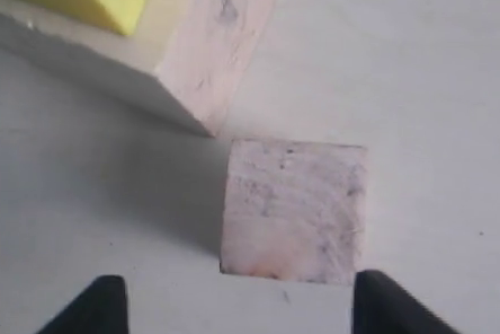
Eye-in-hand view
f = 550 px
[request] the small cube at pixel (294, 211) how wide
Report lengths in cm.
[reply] Around 3.8 cm across.
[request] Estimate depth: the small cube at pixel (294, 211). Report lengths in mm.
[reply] It's about 155 mm away.
